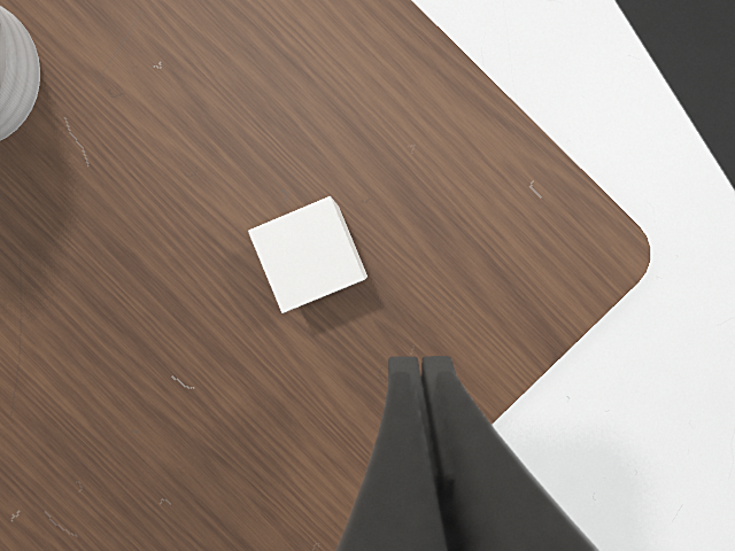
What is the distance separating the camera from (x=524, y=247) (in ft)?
0.536

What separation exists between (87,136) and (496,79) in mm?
148

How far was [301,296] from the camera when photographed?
0.139m

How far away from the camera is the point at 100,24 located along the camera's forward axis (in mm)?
166

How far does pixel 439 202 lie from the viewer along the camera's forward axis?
0.164 m

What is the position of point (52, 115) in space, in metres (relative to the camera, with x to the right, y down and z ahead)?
(-0.114, -0.058, 0.168)

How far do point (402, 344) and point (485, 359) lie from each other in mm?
30

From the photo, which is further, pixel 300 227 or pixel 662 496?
pixel 662 496

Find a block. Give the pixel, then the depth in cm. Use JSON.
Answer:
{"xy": [308, 254], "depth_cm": 13.9}

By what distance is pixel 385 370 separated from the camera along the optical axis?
0.546 ft

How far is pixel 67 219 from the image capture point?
16.9 cm

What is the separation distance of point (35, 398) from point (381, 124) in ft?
0.533

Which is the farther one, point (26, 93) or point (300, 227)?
point (26, 93)

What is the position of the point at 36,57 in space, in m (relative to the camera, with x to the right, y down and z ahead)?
(-0.119, -0.078, 0.166)

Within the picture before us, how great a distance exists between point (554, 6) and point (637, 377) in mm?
135

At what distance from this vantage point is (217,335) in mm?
168

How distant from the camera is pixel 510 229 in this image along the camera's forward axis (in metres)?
0.163
